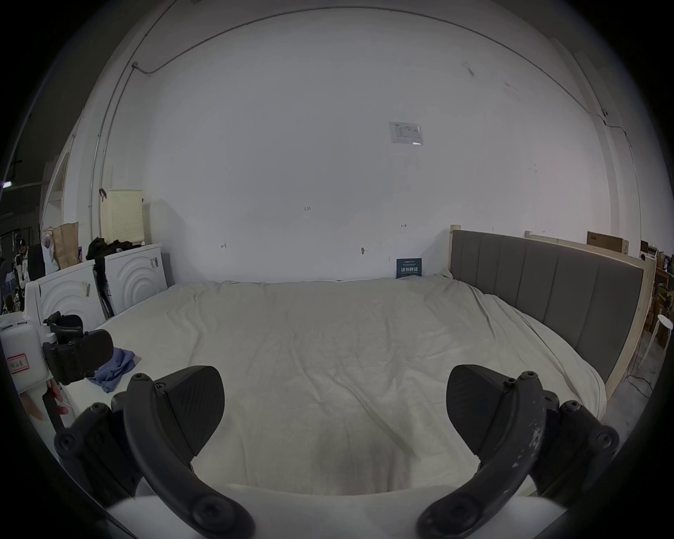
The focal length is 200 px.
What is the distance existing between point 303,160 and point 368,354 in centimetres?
115.5

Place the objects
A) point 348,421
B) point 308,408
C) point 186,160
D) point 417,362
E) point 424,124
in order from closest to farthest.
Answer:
1. point 348,421
2. point 308,408
3. point 417,362
4. point 424,124
5. point 186,160

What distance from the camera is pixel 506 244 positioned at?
610mm

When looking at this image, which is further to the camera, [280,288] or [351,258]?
[351,258]

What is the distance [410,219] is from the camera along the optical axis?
119.4 cm

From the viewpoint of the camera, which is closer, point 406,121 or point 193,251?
point 406,121

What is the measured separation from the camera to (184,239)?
50.19 inches

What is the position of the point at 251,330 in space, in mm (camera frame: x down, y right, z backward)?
(210, -297, -631)

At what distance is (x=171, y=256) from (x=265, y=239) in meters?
0.94

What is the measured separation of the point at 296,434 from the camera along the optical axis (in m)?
0.28

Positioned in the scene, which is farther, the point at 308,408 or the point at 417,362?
the point at 417,362

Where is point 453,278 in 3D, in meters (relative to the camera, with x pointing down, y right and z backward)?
(0.051, 0.715, -1.095)

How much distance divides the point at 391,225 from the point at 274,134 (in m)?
1.00

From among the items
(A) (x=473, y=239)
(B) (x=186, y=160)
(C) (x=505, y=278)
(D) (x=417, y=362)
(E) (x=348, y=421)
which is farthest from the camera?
(B) (x=186, y=160)

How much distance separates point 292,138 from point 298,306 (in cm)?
105.5

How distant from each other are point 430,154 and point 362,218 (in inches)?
25.53

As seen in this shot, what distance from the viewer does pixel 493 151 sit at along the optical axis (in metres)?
1.03

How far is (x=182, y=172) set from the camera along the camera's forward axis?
45.37 inches

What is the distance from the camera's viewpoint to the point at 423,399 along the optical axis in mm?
333

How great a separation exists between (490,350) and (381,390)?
0.34m

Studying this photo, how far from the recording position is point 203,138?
3.566ft

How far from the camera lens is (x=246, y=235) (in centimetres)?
125.4

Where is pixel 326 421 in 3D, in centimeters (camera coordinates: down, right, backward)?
(28.8, -1.9, -30.9)
